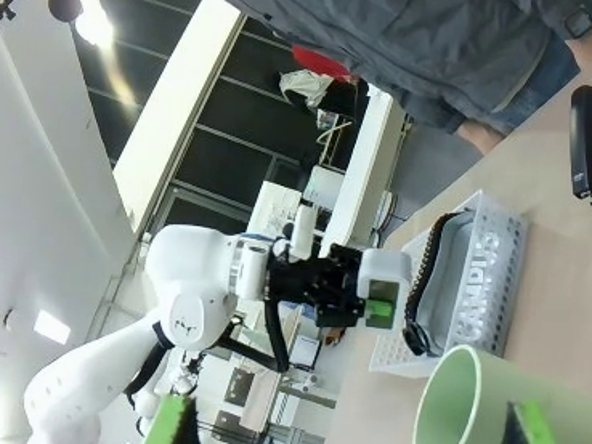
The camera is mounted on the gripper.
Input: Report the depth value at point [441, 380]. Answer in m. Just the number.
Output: 0.385
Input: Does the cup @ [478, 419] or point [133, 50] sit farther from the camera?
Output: point [133, 50]
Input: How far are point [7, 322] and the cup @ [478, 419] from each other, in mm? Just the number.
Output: 3741
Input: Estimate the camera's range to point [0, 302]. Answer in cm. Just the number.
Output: 329.1
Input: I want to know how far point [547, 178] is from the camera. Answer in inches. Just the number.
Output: 25.9
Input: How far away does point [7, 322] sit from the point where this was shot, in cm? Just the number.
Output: 343.3
